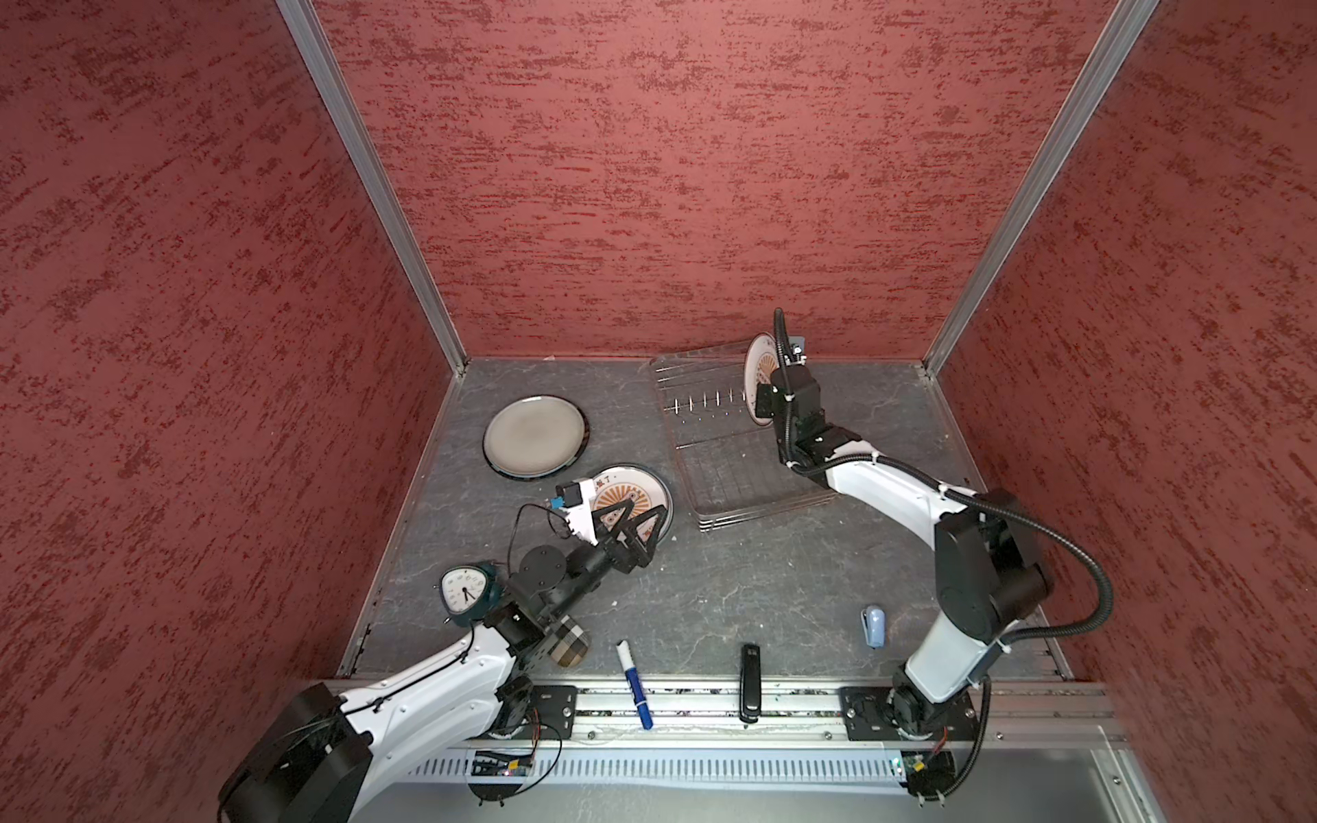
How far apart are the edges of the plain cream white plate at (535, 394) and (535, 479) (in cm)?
20.5
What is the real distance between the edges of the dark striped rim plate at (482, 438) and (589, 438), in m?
0.223
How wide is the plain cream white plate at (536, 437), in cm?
22.1
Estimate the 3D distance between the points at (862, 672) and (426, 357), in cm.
108.7
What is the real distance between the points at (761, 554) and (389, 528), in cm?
73.8
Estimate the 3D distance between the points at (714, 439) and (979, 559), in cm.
64.9
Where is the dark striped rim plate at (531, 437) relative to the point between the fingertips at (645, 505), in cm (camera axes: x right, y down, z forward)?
-26.0, -8.7, 28.8
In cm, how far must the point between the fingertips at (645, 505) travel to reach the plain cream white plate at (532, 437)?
39.7
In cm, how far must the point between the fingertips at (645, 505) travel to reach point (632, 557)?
9.4
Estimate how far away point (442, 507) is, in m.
0.980
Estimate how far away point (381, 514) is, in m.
0.957
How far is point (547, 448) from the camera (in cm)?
104.2
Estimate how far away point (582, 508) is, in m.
0.692
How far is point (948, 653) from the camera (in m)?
0.581
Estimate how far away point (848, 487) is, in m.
0.637
